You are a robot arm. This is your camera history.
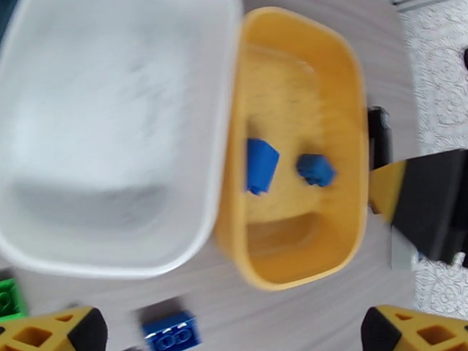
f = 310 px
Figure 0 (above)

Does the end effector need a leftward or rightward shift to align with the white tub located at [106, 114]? Confirmed: left.
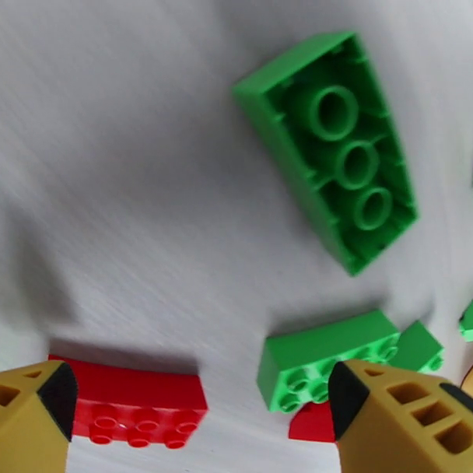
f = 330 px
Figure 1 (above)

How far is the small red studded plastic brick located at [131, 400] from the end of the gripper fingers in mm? roughly 33 millimetres
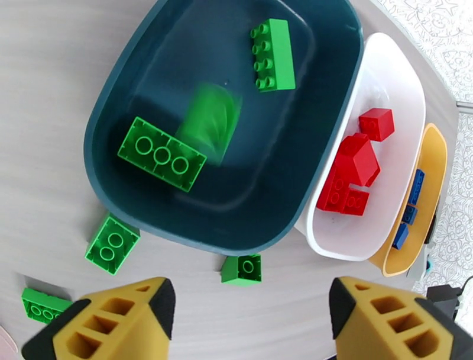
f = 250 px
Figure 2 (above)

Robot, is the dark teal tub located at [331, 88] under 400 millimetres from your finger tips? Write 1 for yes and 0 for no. 1
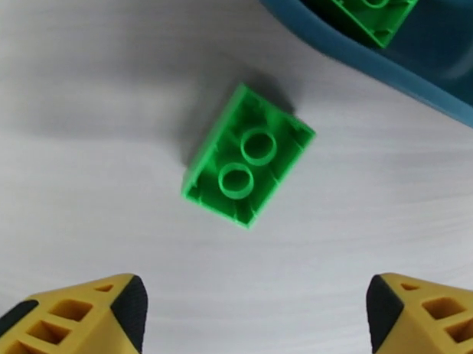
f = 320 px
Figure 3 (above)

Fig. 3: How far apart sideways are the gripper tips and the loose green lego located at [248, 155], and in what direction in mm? I'd say 1 millimetre left.
